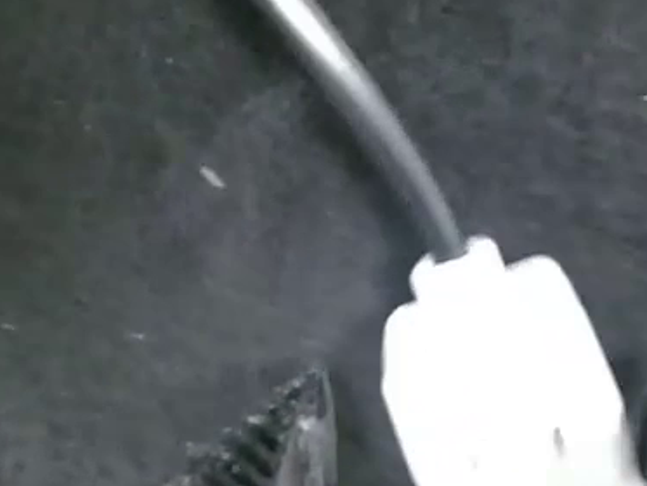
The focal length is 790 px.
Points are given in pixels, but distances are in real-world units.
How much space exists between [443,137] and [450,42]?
1.3 centimetres

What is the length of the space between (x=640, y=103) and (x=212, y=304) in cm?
6.8

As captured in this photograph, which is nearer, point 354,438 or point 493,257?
point 493,257

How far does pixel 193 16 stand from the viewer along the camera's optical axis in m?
0.106

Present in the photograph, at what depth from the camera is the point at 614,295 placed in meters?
0.115

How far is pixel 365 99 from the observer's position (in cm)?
10.2

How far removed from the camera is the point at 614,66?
10.1 centimetres

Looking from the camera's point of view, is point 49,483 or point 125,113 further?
point 49,483

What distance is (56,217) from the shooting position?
11.9 cm

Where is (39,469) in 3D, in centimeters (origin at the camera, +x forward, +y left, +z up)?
(13.9, 4.9, -3.9)

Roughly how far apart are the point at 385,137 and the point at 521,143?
1.9 centimetres

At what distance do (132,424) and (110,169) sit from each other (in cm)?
4.4

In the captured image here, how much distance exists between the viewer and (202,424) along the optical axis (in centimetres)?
13.2

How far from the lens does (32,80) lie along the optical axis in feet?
0.364

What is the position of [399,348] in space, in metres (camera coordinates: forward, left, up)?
(0.110, -0.011, -0.015)

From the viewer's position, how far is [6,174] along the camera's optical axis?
117mm

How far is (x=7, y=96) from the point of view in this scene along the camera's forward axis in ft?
0.369

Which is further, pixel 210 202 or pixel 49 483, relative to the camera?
pixel 49 483

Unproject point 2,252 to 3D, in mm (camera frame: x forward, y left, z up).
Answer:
(122, 47, -2)
